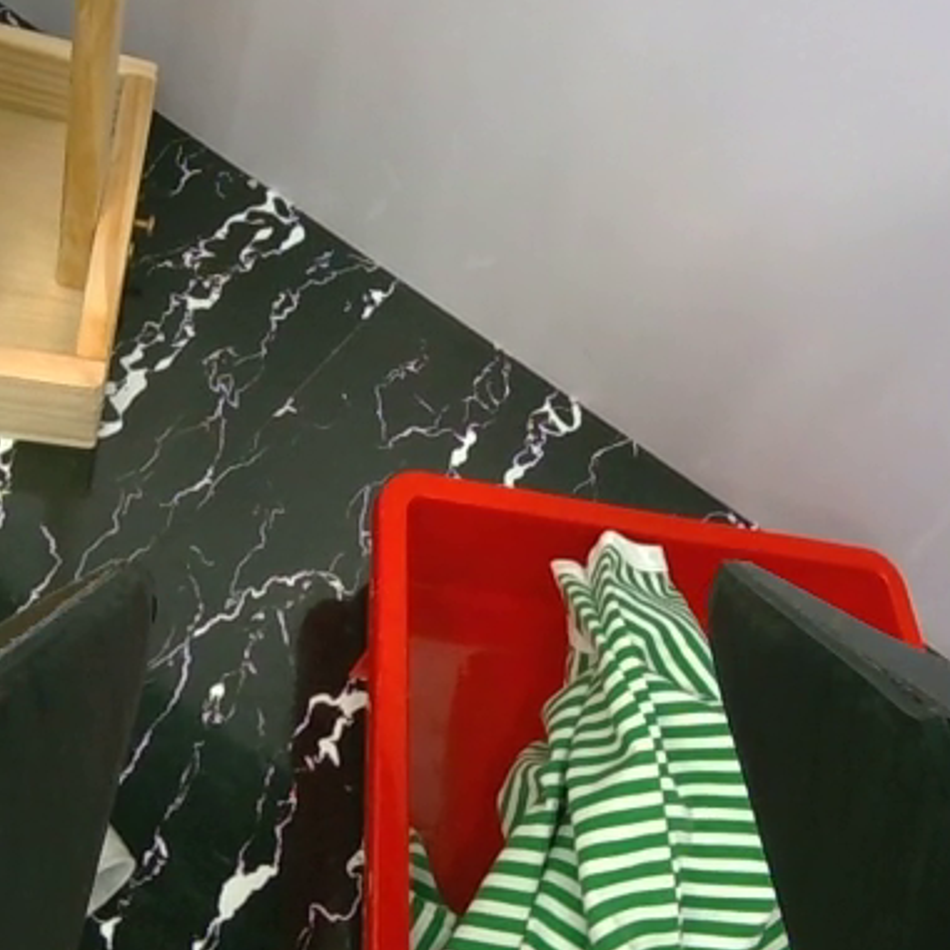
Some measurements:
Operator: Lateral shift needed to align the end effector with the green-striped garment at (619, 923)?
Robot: Probably 6.4 centimeters right.
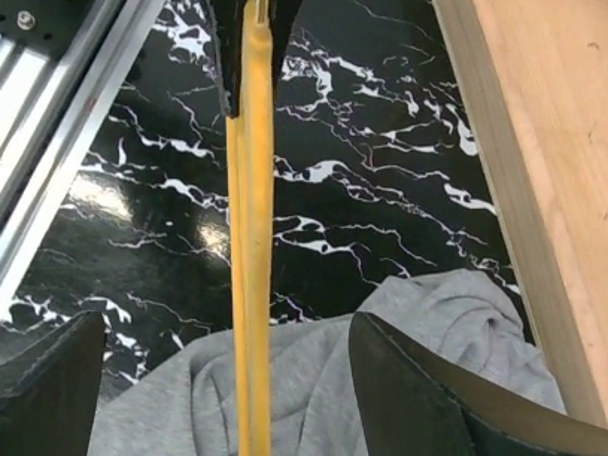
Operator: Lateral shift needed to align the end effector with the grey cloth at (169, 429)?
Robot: Probably 4.0 centimeters left.
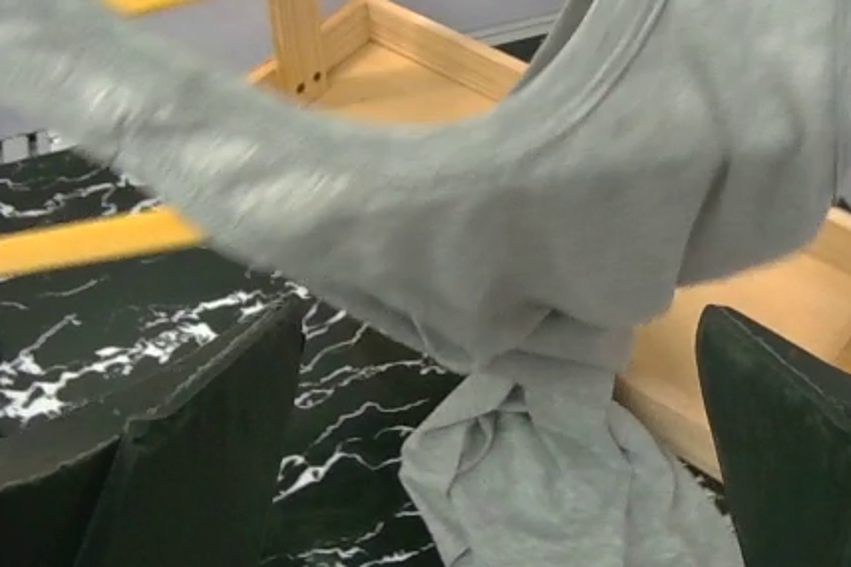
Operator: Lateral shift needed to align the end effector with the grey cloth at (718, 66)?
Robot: Probably 5.2 centimeters right.
